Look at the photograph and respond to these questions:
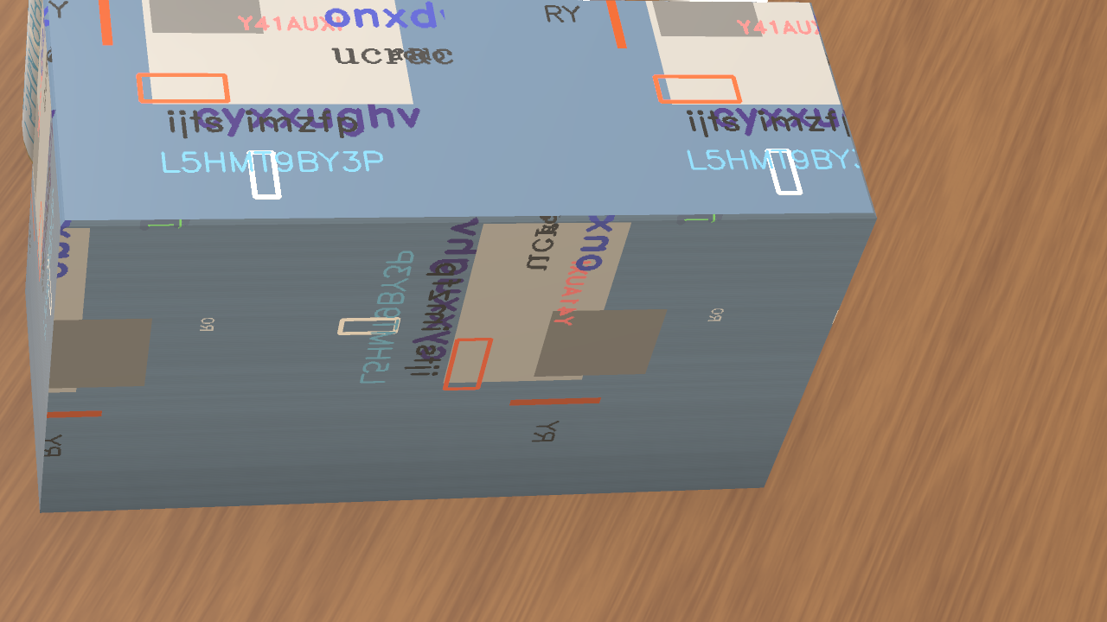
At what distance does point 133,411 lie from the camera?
0.57 metres

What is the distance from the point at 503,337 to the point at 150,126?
85mm

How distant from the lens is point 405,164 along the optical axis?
21.35 inches

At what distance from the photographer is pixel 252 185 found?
0.53 metres

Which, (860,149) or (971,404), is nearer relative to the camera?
(971,404)

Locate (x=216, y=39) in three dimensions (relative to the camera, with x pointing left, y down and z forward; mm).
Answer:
(67, -54, 554)

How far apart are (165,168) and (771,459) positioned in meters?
0.16

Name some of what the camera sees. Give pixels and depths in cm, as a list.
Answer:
- box [428,247]: 54.1 cm

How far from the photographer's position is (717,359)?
58.7cm

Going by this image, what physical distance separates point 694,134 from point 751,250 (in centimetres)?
2.6

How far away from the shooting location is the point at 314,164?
53.8 cm

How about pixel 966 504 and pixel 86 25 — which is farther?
pixel 966 504

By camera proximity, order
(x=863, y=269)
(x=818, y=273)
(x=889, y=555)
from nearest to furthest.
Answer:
(x=818, y=273)
(x=889, y=555)
(x=863, y=269)

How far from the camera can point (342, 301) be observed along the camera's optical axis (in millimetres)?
550

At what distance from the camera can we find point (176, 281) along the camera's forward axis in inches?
21.12

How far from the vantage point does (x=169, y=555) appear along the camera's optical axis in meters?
0.59

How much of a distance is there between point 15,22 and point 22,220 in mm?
63

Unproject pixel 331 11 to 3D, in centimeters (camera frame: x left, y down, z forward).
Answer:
(4.5, -6.1, 56.4)
